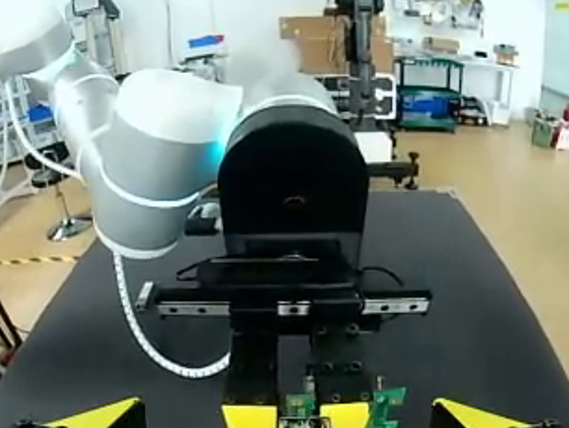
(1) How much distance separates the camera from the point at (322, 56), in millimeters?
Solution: 3474
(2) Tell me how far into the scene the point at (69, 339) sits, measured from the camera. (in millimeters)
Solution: 442
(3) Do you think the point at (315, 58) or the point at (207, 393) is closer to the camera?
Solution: point at (207, 393)
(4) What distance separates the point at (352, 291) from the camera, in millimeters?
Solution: 178
